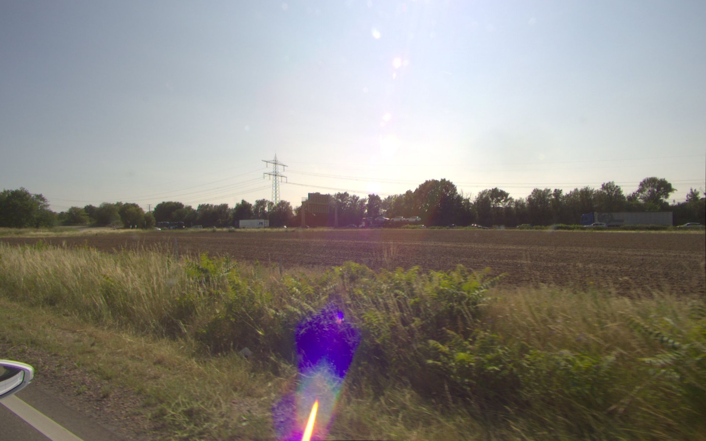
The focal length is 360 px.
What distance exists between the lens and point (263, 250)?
18.4m

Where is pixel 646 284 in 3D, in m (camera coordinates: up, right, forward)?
(-1.37, 7.24, 8.93)

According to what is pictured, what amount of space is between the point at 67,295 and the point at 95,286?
88cm

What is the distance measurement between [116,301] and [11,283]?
5.80 metres

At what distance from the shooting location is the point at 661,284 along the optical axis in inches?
353

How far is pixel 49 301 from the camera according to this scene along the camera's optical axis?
8.07 metres

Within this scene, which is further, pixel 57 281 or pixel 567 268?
pixel 567 268

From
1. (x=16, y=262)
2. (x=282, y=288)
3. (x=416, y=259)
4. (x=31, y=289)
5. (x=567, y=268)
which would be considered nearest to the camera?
(x=282, y=288)

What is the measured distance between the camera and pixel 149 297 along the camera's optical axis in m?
7.16

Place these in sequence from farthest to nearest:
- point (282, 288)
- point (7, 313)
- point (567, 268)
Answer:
1. point (567, 268)
2. point (7, 313)
3. point (282, 288)

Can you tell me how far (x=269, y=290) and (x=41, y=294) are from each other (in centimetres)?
552

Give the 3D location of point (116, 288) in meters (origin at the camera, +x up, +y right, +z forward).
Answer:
(-1.17, -4.68, 7.12)

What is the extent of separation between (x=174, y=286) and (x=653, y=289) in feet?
34.6

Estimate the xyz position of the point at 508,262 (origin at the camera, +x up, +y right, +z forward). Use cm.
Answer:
(-128, 590, 1372)

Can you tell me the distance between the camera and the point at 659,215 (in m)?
77.0

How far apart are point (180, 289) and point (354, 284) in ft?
11.3

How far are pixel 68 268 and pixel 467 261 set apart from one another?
12.7m

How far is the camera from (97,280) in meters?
7.60

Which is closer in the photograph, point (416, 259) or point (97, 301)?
point (97, 301)

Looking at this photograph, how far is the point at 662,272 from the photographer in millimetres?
11166

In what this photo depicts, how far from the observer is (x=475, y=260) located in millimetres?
14444

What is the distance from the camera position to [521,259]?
14627 mm

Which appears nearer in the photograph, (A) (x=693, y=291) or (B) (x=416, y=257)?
(A) (x=693, y=291)
